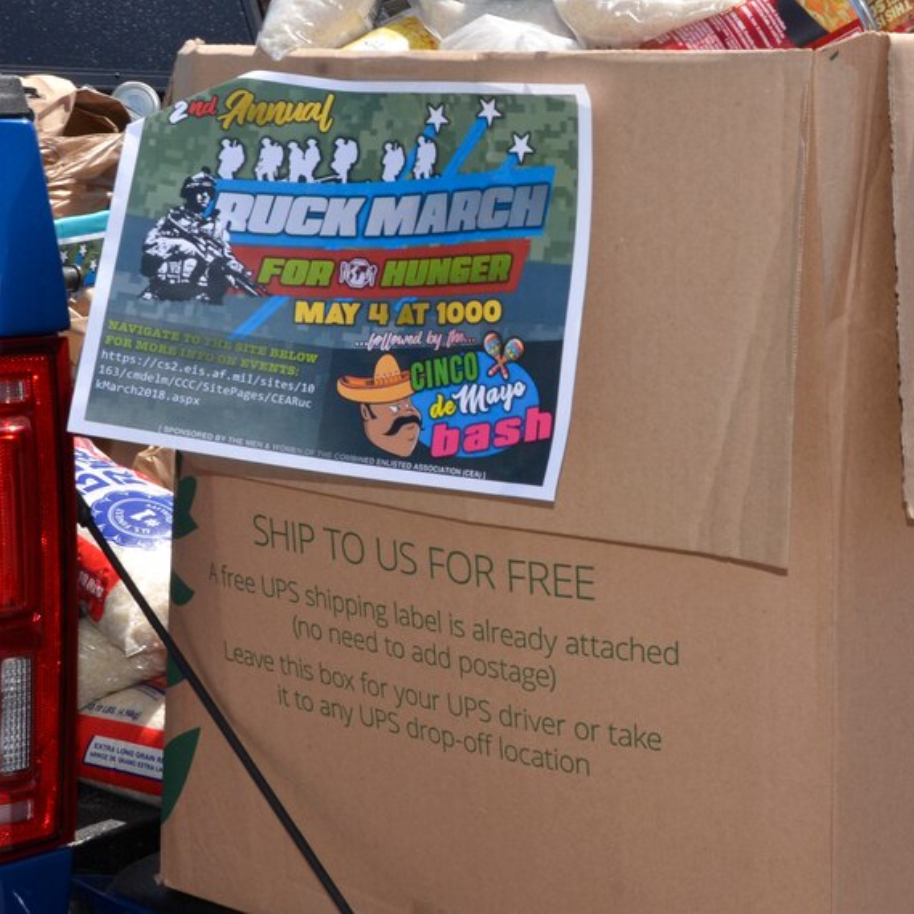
What's the camera's distance to the large cardboard box located at x=775, y=518? Reply in plain English.
From the lens, the large cardboard box located at x=775, y=518 is about 3.9 ft away.

Judge whether the paper sign taped to box located at x=349, y=280 lies more than 1.9 ft away from the camera. (Y/N)
Y

distance camera the spot at x=770, y=225
Reply in plain English.
The camera sees the spot at x=770, y=225 at a depth of 3.9 ft.

I'd like the distance from the camera to the spot at x=511, y=526. Reply in plain English.
The range from the camera to the spot at x=511, y=526 is 4.1 ft.

How far is the spot at x=731, y=195 from where the picture was taken? Reply in plain English.
The photo places the spot at x=731, y=195 at a depth of 3.9 ft.

